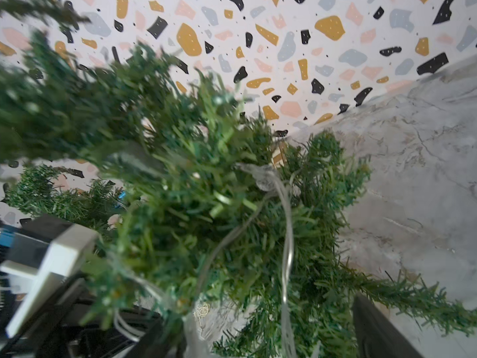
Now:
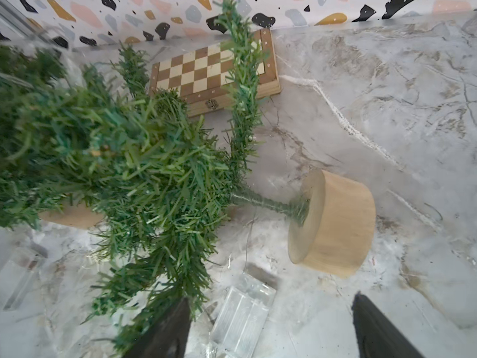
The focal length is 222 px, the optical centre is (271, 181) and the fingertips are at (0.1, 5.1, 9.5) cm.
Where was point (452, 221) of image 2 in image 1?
[430, 225]
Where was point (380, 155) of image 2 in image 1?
[370, 194]
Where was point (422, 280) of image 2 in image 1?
[417, 274]
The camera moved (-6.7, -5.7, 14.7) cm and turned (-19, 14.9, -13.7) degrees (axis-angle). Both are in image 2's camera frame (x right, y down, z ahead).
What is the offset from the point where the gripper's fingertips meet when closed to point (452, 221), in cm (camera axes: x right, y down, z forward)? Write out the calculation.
Match in image 1: (430, 225)
Lens distortion: small
With the camera's turn undone = (430, 225) rotated by (19, -14.9, 13.7) degrees = (348, 175)
Parallax in x = 348 − 452 = -104 px
Pixels from centre = 348 − 271 = 77 px
Depth = (focal length × move right − pixels from centre × move ahead) / parallax = (222 × (-6.7) − 77 × 14.7) / (-104) = (-1487.4 − 1131.9) / (-104) = -2619.3 / (-104) = 25.2 cm
Right of the camera ≈ 20.6 cm
Down from the camera ≈ 4.3 cm
From the fingertips = (right, down, depth) − fingertips = (20.6, 4.3, 25.2) − (0.1, 5.1, 9.5) = (20.5, -0.8, 15.7) cm
Between the fingers? no
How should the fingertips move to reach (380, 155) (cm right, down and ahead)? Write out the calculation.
Match in image 1: (370, 194)
Lens distortion: small
With the camera's turn undone = (370, 194) rotated by (19, -14.9, 13.7) degrees = (311, 137)
Parallax in x = 311 − 380 = -69 px
Pixels from centre = 311 − 271 = 40 px
Depth = (focal length × move right − pixels from centre × move ahead) / parallax = (222 × (-6.7) − 40 × 14.7) / (-69) = (-1487.4 − 588) / (-69) = -2075.4 / (-69) = 30.1 cm
Right of the camera ≈ 14.7 cm
Down from the camera ≈ -3.2 cm
From the fingertips = (right, down, depth) − fingertips = (14.7, -3.2, 30.1) − (0.1, 5.1, 9.5) = (14.6, -8.3, 20.6) cm
Between the fingers? no
